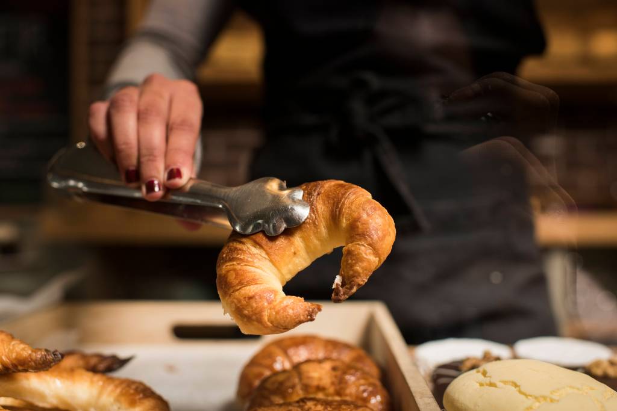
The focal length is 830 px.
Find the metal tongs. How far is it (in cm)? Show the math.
Pixel: (184, 200)
Edge pixels: (49, 170), (306, 216)
Apparent size = √((306 - 49)² + (216 - 170)²) = 261 px
Physical size ≈ 19.6 cm
Distance from the camera = focal length × physical size / apparent size = 830 × 19.6 / 261 = 62.3 cm
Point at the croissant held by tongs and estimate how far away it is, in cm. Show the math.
Pixel: (297, 251)
Edge pixels: (224, 309), (382, 207)
Apparent size = √((382 - 224)² + (309 - 207)²) = 188 px
Physical size ≈ 12.6 cm
Distance from the camera = focal length × physical size / apparent size = 830 × 12.6 / 188 = 55.6 cm
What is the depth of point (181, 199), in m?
0.631
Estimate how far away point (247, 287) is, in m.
0.541
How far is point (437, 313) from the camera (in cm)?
91.8
